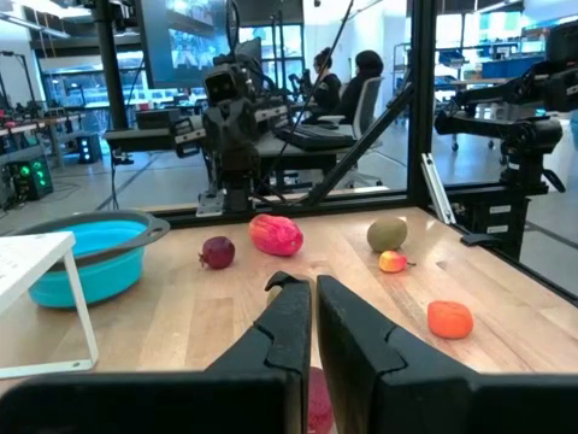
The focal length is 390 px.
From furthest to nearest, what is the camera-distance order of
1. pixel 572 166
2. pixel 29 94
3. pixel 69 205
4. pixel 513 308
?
1. pixel 29 94
2. pixel 69 205
3. pixel 572 166
4. pixel 513 308

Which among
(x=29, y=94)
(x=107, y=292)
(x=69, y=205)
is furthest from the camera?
(x=29, y=94)

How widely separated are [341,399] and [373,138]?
0.706 meters

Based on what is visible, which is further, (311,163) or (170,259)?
(311,163)

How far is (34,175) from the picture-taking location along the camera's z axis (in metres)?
4.417

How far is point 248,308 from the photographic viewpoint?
463mm

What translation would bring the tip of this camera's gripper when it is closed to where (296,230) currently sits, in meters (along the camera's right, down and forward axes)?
(0.005, 0.001, 0.485)

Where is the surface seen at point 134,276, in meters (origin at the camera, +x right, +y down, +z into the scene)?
(-0.204, 0.078, 0.503)

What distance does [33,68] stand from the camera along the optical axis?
4909mm

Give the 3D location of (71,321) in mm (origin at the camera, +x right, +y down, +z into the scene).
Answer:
(-257, 123, 447)

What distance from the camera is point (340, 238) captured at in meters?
0.654

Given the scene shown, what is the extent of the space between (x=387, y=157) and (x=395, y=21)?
1.858m

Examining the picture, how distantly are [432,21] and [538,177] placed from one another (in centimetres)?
38.9

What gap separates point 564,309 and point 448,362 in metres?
0.461

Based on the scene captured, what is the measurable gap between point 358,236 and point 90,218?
428 millimetres

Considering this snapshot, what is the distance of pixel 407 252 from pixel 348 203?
0.219m

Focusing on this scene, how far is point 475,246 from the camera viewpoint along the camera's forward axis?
0.594 meters

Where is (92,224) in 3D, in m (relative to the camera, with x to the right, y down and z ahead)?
(-0.304, 0.012, 0.587)

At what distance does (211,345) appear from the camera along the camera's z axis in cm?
39.6

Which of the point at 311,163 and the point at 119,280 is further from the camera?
the point at 311,163

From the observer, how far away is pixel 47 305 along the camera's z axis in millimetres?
447

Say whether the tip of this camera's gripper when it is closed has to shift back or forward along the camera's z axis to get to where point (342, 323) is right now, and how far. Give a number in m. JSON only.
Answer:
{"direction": "back", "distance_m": 0.032}

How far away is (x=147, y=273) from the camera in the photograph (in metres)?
0.563

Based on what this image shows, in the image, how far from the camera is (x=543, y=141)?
783 millimetres

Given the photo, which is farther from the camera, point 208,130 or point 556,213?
point 556,213

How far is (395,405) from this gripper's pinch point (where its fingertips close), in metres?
0.057

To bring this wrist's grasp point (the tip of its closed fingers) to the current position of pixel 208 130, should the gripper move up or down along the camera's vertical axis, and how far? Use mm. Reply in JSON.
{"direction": "up", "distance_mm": 145}
